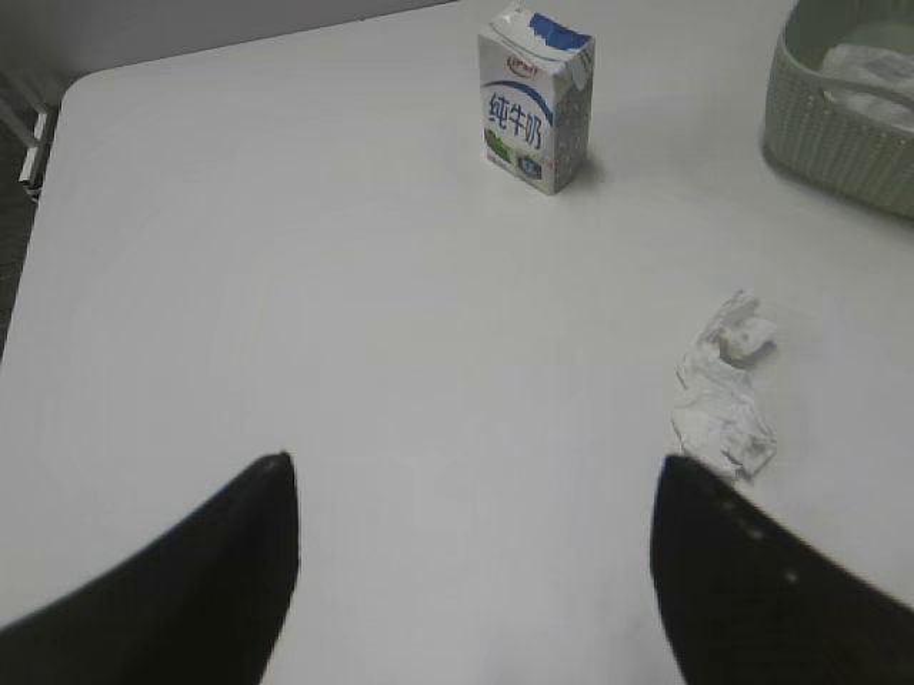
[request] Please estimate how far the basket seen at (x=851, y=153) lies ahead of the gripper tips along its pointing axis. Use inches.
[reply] approximately 12.6 in
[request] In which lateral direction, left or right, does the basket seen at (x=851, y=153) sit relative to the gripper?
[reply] right
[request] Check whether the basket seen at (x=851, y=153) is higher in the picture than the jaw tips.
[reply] yes
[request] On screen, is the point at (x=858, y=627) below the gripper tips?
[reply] yes
